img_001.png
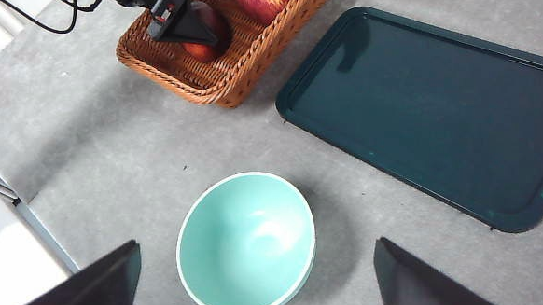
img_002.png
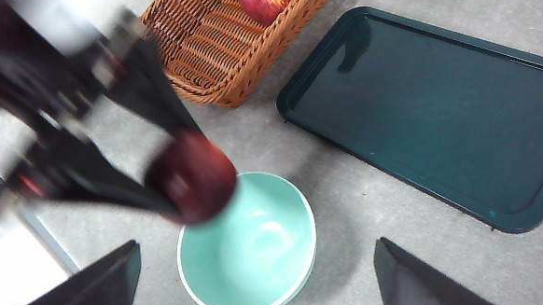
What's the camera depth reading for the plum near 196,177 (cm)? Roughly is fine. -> roughly 23 cm
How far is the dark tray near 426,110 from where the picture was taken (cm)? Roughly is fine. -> roughly 40 cm
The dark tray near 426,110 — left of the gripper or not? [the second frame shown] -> no
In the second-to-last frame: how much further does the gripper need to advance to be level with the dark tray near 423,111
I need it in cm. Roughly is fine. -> roughly 28 cm
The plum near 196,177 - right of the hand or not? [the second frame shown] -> no
